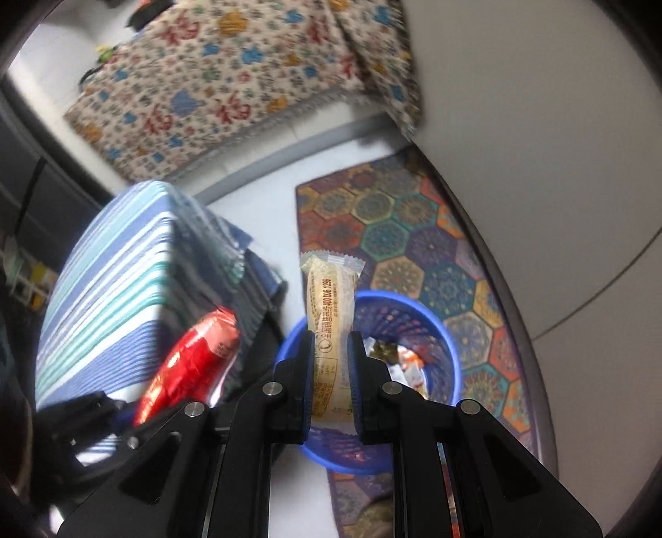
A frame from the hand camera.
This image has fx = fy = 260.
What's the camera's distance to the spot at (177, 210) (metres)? 0.303 m
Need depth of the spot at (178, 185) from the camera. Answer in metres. 0.879 m
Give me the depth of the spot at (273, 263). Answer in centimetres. 76.7 cm
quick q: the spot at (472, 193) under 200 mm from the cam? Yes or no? No
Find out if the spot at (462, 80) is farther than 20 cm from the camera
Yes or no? Yes
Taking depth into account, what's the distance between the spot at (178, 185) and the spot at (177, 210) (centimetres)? 76.1 cm
